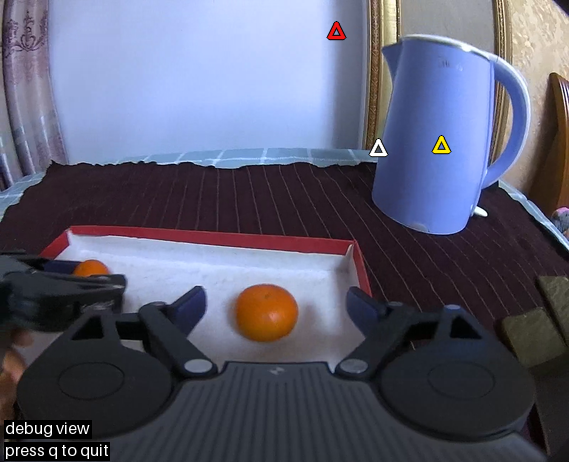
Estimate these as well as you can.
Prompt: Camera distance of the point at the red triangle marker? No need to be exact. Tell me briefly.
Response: The point at the red triangle marker sits about 55 cm away.

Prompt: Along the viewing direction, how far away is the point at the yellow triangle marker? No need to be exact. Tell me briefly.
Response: 24 cm, roughly.

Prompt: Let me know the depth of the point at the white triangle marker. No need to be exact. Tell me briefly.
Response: Close to 60 cm.

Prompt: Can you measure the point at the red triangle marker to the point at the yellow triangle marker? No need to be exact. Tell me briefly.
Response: Approximately 53 cm.

